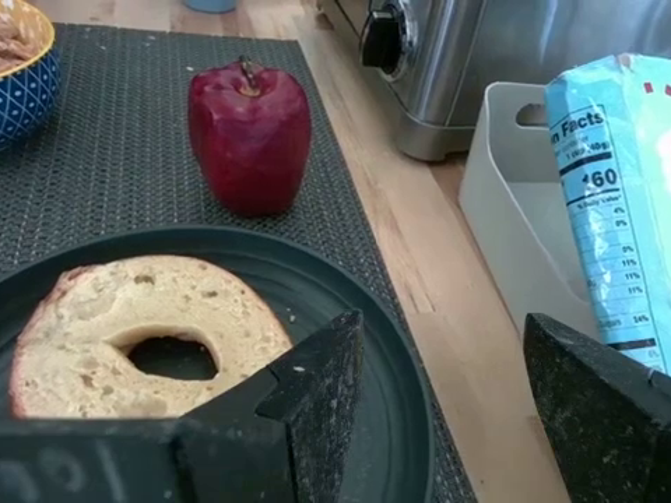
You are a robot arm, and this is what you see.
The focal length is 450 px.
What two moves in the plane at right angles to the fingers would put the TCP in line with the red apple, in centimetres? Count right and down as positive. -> -8.7, -4.8
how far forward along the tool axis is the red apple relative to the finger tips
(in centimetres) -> 13.4
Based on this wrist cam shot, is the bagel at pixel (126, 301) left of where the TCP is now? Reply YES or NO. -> YES
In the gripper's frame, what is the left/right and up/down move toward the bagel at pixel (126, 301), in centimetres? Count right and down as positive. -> -12.7, 2.8
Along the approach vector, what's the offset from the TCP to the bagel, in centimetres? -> 7.2
